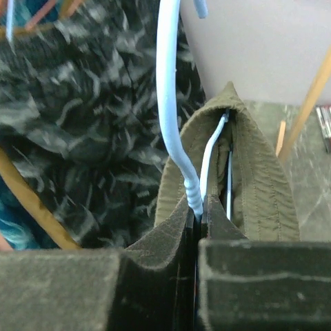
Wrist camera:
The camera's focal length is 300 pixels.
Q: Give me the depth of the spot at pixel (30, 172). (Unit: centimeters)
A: about 37.6 cm
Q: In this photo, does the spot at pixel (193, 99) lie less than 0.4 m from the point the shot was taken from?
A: no
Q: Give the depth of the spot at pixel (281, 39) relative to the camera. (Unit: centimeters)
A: about 60.7 cm
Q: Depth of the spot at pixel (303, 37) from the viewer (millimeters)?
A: about 591 mm
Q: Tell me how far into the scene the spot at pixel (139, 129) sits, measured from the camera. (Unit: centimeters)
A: about 61.9 cm
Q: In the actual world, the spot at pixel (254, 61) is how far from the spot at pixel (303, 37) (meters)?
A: about 0.119 m
